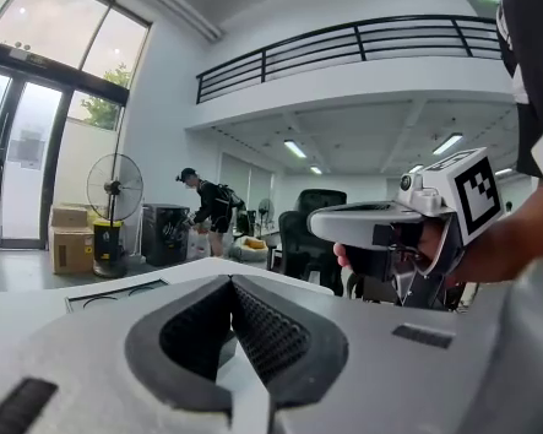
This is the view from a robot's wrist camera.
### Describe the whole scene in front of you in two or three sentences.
You are looking across a bright, white-walled room with a tall glass door on the left and a railed upper level above. A person in dark clothes and a cap stands in the background near a standing fan and some boxes, with a black office chair nearby. On the right, someone's hand holds a device with a black-and-white square marker on it.

### From the camera, how far is the spot at pixel (373,76)? I need it in m. Answer in a sentence.
It's about 1.87 m away.

### is the spot at pixel (316,81) closer than 5 m to the camera
Yes.

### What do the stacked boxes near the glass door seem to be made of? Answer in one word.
Cardboard

### In this image, which is closer: the spot at pixel (70,77) or the box at (115,293)? Tell me briefly.
Closer: the box at (115,293)

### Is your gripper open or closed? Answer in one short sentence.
Your gripper looks closed, with its fingertips meeting at the far end.

